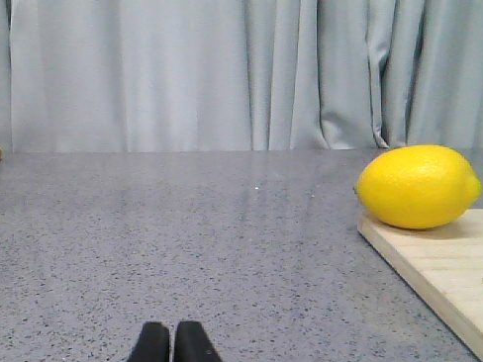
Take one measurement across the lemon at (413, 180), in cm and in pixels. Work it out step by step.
Physical size ≈ 6.7 cm
Opposite edges: (393, 150), (442, 224)
Size in pixels = sqrt((442 - 393)^2 + (224 - 150)^2) = 89 px
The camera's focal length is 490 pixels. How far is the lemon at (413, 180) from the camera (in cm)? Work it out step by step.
Depth = focal length * physical size / size in pixels = 490 * 6.7 / 89 = 36.9 cm
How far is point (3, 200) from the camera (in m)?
0.554
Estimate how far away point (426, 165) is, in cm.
36.4
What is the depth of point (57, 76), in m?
0.730
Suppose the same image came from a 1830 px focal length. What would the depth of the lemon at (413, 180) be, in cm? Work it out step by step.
Depth = focal length * physical size / size in pixels = 1830 * 6.7 / 89 = 137.8 cm
